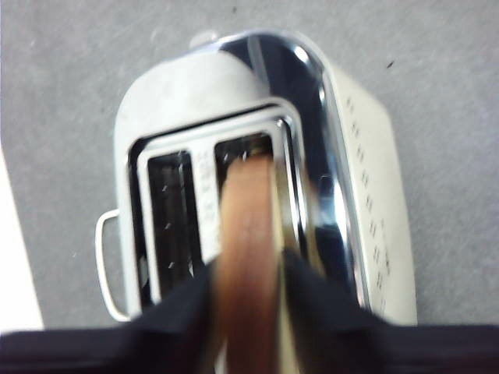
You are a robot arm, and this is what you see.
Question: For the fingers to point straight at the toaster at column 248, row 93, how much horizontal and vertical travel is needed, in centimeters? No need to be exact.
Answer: Shift 0 cm left and 5 cm up.

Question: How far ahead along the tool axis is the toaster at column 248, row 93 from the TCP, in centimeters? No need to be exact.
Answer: About 8 cm along the axis.

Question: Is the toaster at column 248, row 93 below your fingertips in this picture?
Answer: No.

